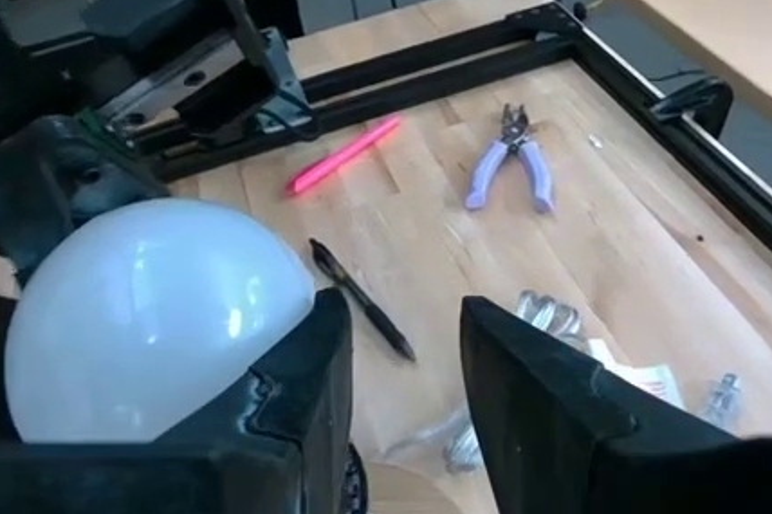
Query: If the wrist rolled 180 degrees so the camera is upside down, would the white lightbulb located at (154,318) show up to the left or right of the pink marker located at (343,154)?
Result: Right.
Query: Is it correct to say that the white lightbulb located at (154,318) sits nearer to the camera than the pink marker located at (343,154)?
Result: Yes.
Query: Considering only the white lightbulb located at (154,318) and the pink marker located at (343,154), is the pink marker located at (343,154) in the foreground or the background?
Result: The background.
Query: If a person looks straight into the lens, is the pink marker located at (343,154) on their left side relative to the white lightbulb located at (154,318)?
Result: Yes.
Query: If objects in the photo were listed from top to bottom, which of the white lightbulb located at (154,318) or the pink marker located at (343,154) would come later?
Result: The white lightbulb.
